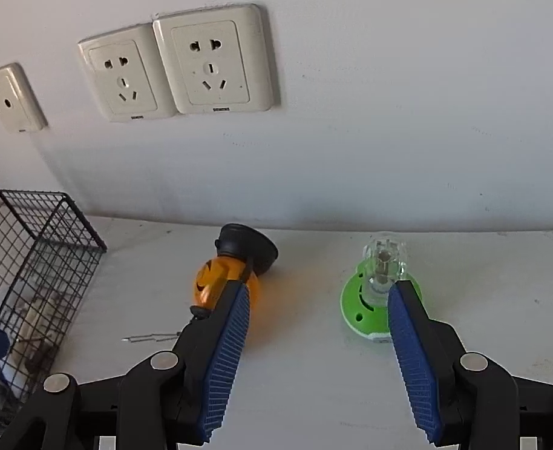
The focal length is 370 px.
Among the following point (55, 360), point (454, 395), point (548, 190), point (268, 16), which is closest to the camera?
point (454, 395)

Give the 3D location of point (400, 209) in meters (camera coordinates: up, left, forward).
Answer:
(0.013, -0.114, 0.331)

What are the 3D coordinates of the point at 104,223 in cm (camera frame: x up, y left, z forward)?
(-0.1, 21.5, 43.1)

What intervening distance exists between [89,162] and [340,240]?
286 mm

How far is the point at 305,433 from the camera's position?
244 mm

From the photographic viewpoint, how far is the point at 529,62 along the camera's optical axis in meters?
0.195

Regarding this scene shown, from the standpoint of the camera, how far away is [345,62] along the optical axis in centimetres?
23.6

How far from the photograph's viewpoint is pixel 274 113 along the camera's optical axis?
282 mm

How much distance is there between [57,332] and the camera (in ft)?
1.096

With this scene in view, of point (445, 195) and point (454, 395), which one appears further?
point (445, 195)

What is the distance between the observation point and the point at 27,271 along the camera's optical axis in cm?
40.0

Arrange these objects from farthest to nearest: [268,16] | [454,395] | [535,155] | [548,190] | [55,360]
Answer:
[55,360], [548,190], [535,155], [268,16], [454,395]

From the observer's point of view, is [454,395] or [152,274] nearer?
[454,395]

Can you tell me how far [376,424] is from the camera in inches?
9.29

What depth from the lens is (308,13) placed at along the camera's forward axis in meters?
0.214

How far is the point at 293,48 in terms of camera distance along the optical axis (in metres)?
0.237

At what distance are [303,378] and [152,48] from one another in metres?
0.279

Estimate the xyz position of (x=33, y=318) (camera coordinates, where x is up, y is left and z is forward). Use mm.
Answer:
(-101, 258, 326)

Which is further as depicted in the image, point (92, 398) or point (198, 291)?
point (198, 291)

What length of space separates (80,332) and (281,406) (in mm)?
217

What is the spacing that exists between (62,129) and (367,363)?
376 mm

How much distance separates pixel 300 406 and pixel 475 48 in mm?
284

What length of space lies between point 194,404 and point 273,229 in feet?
1.010
